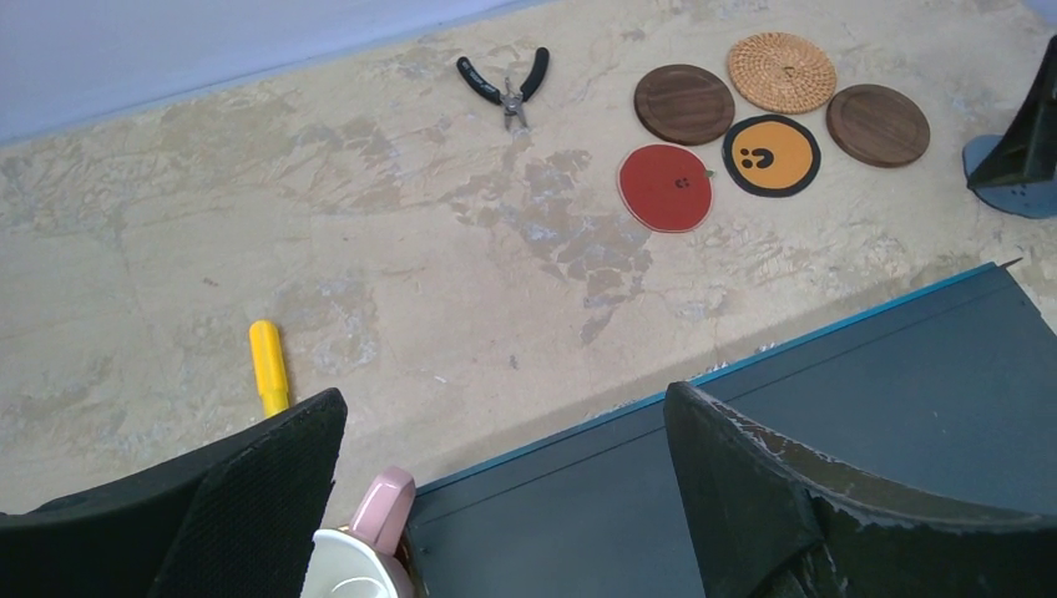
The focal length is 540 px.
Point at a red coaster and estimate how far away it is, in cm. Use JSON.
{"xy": [666, 187], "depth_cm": 44.7}
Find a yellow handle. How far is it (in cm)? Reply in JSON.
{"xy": [267, 365], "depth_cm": 36.6}
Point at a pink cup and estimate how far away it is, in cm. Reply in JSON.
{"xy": [387, 505], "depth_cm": 25.8}
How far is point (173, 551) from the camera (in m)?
0.08
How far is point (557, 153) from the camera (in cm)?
45.7
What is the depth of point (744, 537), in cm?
9.3
